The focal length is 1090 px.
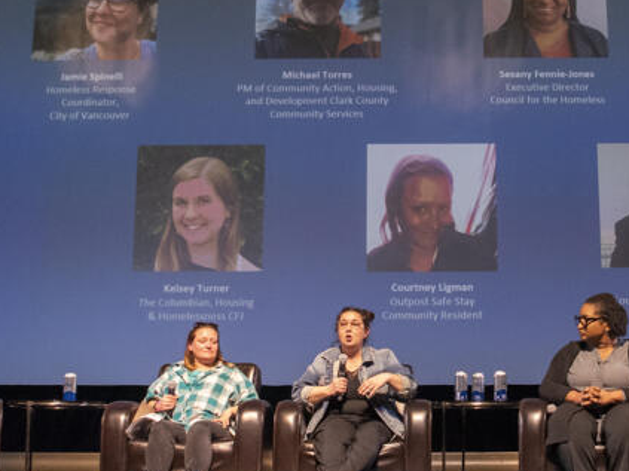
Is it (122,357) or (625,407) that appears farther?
(122,357)

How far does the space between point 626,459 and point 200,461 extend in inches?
73.7

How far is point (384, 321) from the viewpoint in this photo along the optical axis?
564cm

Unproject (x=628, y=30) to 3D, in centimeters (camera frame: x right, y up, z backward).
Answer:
(168, 111, -571)

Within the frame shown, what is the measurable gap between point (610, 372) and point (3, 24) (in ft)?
12.3

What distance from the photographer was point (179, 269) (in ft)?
19.2

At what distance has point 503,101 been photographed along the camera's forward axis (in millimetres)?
5741

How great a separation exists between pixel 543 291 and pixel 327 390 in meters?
1.34

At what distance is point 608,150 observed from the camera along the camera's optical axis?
5.61 meters

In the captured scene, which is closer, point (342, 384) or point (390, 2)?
point (342, 384)

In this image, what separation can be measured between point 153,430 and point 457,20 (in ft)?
8.73

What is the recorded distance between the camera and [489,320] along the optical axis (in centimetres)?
559

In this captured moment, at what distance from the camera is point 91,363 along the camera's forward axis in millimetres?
5878

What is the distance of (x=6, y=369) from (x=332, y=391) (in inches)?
75.2

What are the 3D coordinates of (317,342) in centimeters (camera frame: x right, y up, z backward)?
(2, -56, -573)

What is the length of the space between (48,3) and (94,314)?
172 cm

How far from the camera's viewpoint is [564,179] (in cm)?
563

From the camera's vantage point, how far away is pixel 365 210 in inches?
227

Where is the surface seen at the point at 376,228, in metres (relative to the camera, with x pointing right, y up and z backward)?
(0.33, 0.04, -5.75)

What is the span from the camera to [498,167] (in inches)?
224
